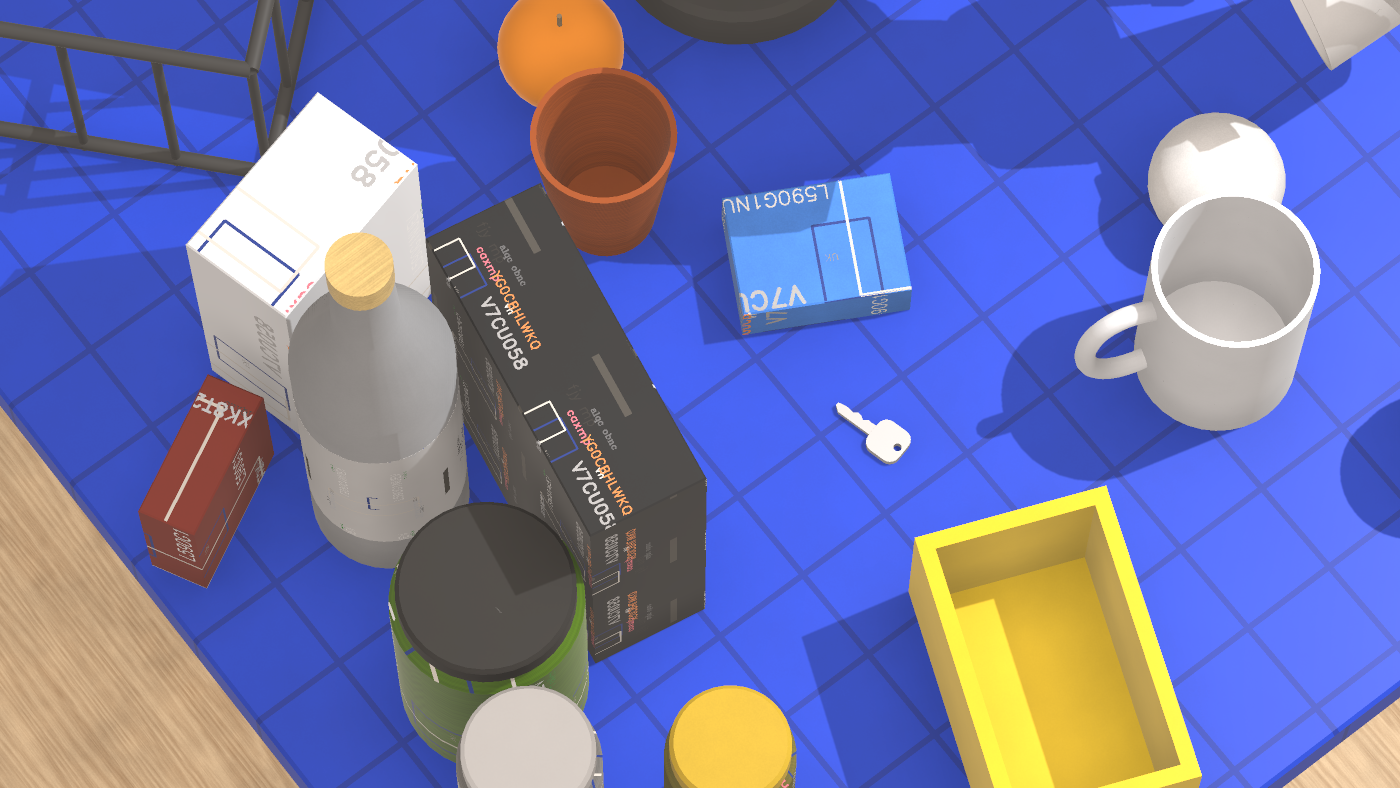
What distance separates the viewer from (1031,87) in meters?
2.912

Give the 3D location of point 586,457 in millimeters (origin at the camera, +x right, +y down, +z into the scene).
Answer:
(-51, 29, 2644)

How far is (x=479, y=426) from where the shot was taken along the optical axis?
9.193 ft

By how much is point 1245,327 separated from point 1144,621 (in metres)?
0.199

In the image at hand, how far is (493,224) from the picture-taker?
8.803 ft

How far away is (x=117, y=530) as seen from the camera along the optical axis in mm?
2830

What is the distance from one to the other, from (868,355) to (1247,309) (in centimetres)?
18.6

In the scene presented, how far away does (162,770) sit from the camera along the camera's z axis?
3.738 m

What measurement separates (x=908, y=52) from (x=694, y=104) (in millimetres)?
110

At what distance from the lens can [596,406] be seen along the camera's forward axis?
2653 mm

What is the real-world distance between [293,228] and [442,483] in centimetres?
14.1

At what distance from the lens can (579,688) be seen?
275.1 cm

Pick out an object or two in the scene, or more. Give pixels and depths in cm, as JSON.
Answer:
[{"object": "cup", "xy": [604, 156], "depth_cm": 288.4}, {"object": "box", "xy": [816, 253], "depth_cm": 285.1}]

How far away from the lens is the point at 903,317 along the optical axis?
9.414 ft

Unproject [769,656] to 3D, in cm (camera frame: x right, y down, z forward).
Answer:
(3.3, 12.5, 280.9)

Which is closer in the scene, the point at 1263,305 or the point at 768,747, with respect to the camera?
the point at 768,747
